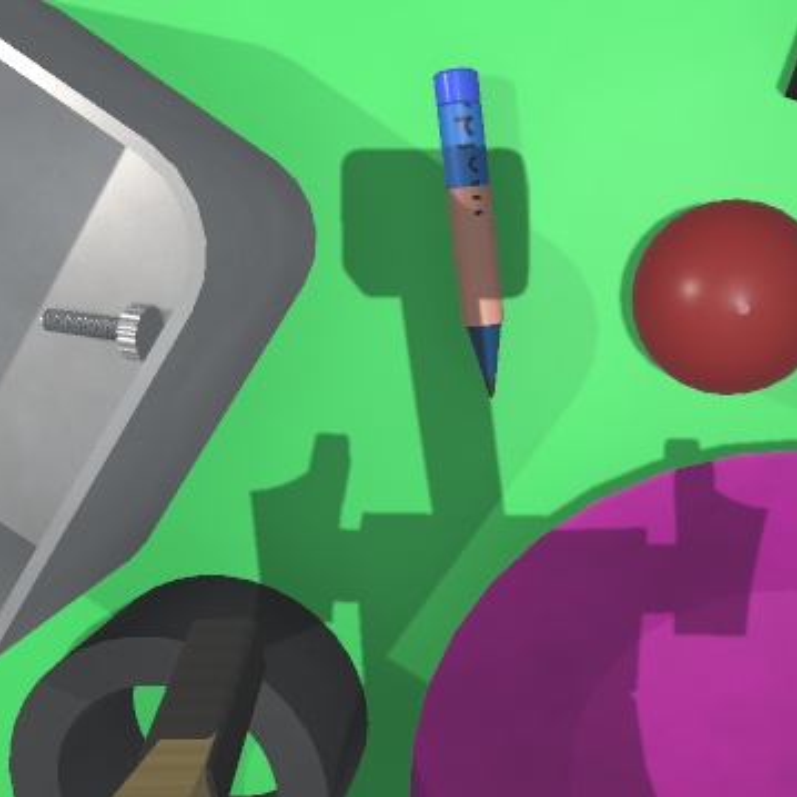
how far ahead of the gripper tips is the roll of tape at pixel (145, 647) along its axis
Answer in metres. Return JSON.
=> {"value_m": 0.120}
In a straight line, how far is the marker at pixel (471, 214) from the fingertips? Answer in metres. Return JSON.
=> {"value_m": 0.180}
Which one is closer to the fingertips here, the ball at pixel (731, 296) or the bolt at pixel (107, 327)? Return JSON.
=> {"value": "ball"}
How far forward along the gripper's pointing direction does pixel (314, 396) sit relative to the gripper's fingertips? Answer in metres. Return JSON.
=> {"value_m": 0.181}
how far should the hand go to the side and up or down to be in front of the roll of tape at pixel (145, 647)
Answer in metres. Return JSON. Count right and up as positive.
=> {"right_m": -0.120, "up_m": -0.120}
